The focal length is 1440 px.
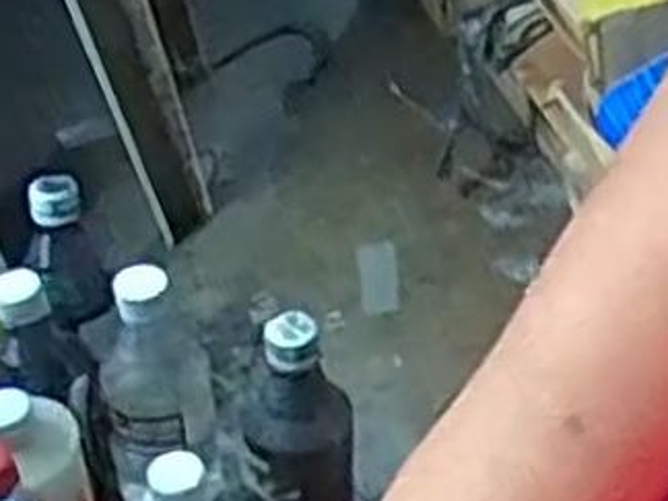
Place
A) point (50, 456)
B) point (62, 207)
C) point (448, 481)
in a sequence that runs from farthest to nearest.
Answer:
1. point (62, 207)
2. point (50, 456)
3. point (448, 481)

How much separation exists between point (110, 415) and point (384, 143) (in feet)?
1.43

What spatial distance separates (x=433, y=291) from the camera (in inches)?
43.42

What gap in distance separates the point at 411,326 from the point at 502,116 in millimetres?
224

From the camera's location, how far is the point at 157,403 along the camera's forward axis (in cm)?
88.5

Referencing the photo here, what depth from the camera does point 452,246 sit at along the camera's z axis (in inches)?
45.37

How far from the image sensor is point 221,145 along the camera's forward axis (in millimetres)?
1274

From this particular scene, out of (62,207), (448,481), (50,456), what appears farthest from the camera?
(62,207)

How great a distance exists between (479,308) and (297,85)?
0.32 metres

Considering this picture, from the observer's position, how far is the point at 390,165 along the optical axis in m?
1.21

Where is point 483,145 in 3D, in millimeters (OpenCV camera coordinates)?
(125, -88, 1203)

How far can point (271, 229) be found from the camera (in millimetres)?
1152

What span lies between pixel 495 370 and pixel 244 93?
100.5cm

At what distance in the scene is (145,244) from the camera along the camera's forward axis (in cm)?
112.8

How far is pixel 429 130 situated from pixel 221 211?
7.71 inches

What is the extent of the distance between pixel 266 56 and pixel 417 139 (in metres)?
0.20

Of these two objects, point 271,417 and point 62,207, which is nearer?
point 271,417

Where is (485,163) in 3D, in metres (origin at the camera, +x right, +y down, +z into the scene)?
(0.127, -0.072, 1.205)

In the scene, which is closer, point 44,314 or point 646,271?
point 646,271

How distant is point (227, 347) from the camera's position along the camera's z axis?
1.08 metres

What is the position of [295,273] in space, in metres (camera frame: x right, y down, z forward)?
(-0.030, 0.018, 1.123)

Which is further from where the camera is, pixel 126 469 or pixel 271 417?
pixel 126 469

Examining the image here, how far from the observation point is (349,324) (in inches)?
42.54
